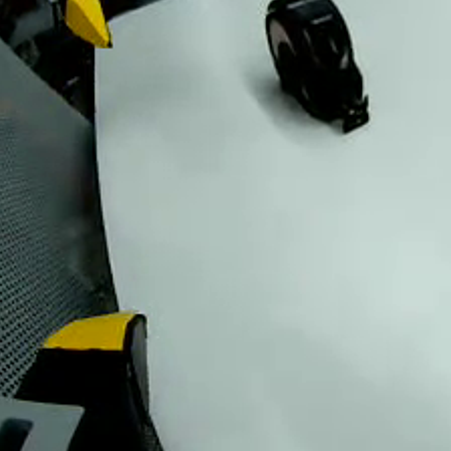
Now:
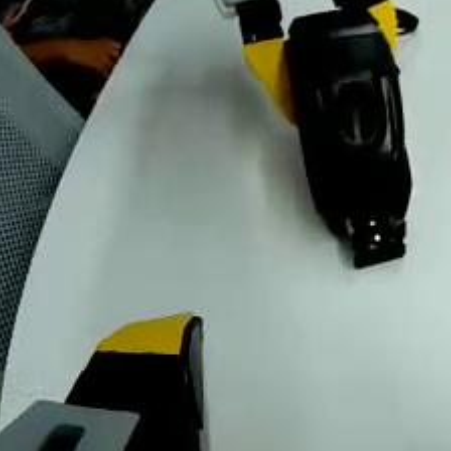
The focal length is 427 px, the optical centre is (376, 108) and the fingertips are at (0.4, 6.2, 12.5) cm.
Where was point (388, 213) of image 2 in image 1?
[353, 97]
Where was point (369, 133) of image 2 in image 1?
[343, 47]
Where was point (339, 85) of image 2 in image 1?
[317, 23]
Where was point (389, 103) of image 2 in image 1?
[344, 33]
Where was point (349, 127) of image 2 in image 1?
[325, 50]
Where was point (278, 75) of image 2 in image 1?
[271, 35]
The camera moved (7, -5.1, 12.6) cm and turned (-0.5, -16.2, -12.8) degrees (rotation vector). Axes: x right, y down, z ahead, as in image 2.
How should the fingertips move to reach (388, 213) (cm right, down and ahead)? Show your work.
In image 1: (353, 97)
Lens distortion: small
Without the rotation = (353, 97) rotated by (0.5, 16.2, 12.8) degrees = (478, 102)
Shift in y = 102 - 213 = -111 px
Pixels from centre = 102 - 108 = -6 px
Depth = (focal length * move down - pixels from centre * move ahead) / shift = (427 * (-5.1) - (-6) * 12.6) / (-111) = (-2177.7 - (-75.6)) / (-111) = -2102.1 / (-111) = 18.9 cm
Right of the camera: about 0.6 cm
Down from the camera: about 4.8 cm
Offset = (right, down, depth) - fingertips = (0.6, 4.8, 18.9) - (0.4, 6.2, 12.5) = (0.2, -1.4, 6.4) cm
Is that point where the fingertips would close? no
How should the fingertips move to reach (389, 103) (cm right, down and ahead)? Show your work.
In image 1: (344, 33)
Lens distortion: small
Without the rotation = (344, 33) rotated by (0.5, 16.2, 12.8) degrees = (484, 36)
Shift in x = 484 - 389 = 95 px
Pixels from centre = 484 - 376 = 108 px
Depth = (focal length * move right - pixels from centre * move ahead) / shift = (427 * 7 - 108 * 12.6) / 95 = (2989 - 1360.8) / 95 = 1628.2 / 95 = 17.1 cm
Right of the camera = (x - centre x) * depth / focal length = (389 - 376) * 17.1 / 427 = 0.5 cm
Down from the camera = (y - centre y) * depth / focal length = (103 - 108) * 17.1 / 427 = -0.2 cm
Offset = (right, down, depth) - fingertips = (0.5, -0.2, 17.1) - (0.4, 6.2, 12.5) = (0.1, -6.4, 4.6) cm
Is that point where the fingertips would close? no
